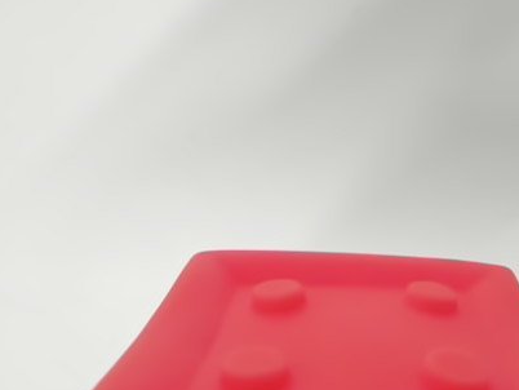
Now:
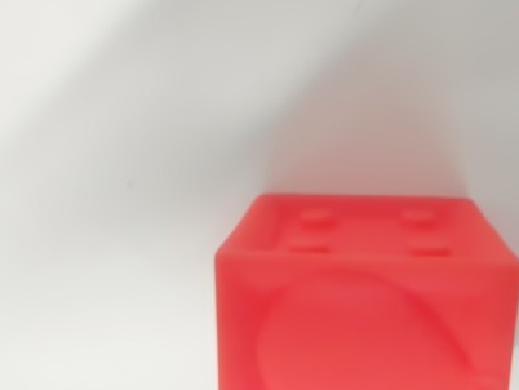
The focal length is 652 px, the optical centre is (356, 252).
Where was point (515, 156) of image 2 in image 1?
[468, 119]
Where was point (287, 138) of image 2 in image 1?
[306, 106]
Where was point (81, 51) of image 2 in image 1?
[162, 42]
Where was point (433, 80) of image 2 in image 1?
[409, 64]
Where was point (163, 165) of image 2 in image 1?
[217, 125]
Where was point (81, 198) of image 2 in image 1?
[158, 148]
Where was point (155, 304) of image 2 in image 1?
[209, 228]
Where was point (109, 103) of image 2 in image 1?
[180, 80]
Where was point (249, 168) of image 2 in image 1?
[279, 127]
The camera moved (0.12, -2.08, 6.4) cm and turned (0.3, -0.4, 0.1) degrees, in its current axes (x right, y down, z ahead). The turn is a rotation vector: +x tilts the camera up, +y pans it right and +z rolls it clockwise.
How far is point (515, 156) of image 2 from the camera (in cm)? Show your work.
Match in image 1: (468, 119)
Lens distortion: small
Corrected for the turn = (468, 119) rotated by (-0.3, 0.4, -0.1) degrees = (472, 122)
Disparity in x = 472 - 515 = -43 px
Pixels from centre = 472 - 356 = 116 px
Depth = (focal length · move right - pixels from centre · move ahead) / disparity = (652 · 0.12 - 116 · 6.4) / (-43) = (78.24 - 742.4) / (-43) = -664.16 / (-43) = 15.4 cm
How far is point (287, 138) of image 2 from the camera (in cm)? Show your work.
Match in image 1: (306, 106)
Lens distortion: small
Corrected for the turn = (306, 106) rotated by (-0.3, 0.4, -0.1) degrees = (310, 110)
Disparity in y = 110 - 138 = -28 px
Pixels from centre = 110 - 252 = -142 px
Depth = (focal length · move down - pixels from centre · move ahead) / disparity = (652 · (-2.08) - (-142) · 6.4) / (-28) = (-1356.16 - (-908.8)) / (-28) = -447.36 / (-28) = 16.0 cm
